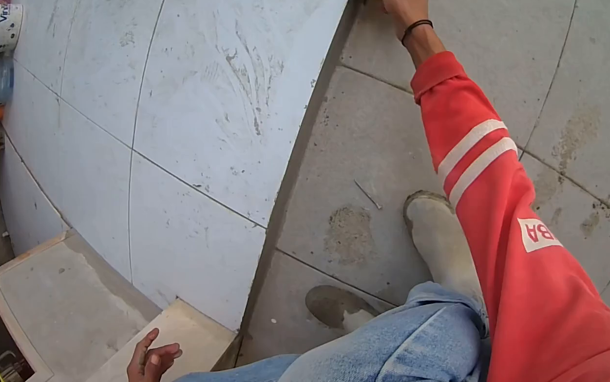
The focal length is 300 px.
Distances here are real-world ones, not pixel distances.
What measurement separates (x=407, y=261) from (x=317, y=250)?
18.6 centimetres

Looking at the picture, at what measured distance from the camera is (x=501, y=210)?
9.75 inches

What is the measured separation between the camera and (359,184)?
537 millimetres

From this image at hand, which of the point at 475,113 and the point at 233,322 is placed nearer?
the point at 475,113

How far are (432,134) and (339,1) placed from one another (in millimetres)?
262

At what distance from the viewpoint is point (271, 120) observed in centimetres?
50.4

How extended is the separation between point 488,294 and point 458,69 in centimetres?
26.1

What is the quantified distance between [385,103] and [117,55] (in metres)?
0.673

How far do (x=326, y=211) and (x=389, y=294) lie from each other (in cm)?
22.6

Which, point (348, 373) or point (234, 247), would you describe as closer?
point (348, 373)

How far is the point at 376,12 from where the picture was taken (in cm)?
43.2

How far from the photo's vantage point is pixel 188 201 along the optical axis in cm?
64.1

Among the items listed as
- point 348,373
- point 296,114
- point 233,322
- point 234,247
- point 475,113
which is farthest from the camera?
point 233,322

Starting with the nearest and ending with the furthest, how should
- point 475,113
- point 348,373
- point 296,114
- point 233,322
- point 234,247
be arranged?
point 348,373 → point 475,113 → point 296,114 → point 234,247 → point 233,322

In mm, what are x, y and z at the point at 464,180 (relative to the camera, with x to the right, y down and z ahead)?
(177, -10, 301)

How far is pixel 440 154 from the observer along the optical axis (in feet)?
1.084

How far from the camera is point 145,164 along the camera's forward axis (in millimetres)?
667

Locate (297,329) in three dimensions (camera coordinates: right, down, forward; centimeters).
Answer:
(-2.6, 35.6, 71.6)

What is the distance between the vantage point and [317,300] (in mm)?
599

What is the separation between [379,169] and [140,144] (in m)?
0.561

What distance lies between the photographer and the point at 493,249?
0.237 m

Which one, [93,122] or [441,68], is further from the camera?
[93,122]

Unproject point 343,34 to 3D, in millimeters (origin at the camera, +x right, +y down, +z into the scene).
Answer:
(60, -260, 449)
